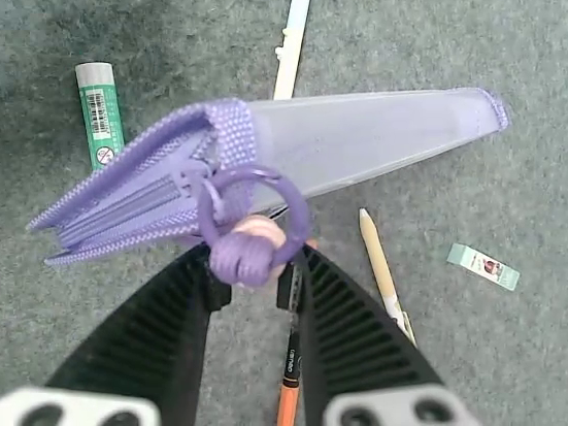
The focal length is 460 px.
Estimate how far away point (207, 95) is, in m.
0.294
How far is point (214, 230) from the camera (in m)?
0.107
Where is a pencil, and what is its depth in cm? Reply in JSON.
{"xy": [381, 260], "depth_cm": 33.2}
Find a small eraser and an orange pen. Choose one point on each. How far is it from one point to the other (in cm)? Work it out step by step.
Small eraser: at (481, 266), depth ≈ 35.5 cm
Orange pen: at (289, 385), depth ≈ 31.0 cm
Offset in the image plane ≈ 16.3 cm
Depth offset = 35.5 - 31.0 = 4.5 cm
Distance = √(offset in the image plane² + depth offset²) = √(16.3² + 4.5²) = 16.9 cm
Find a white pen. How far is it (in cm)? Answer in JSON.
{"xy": [297, 13], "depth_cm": 30.3}
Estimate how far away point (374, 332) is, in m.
0.093
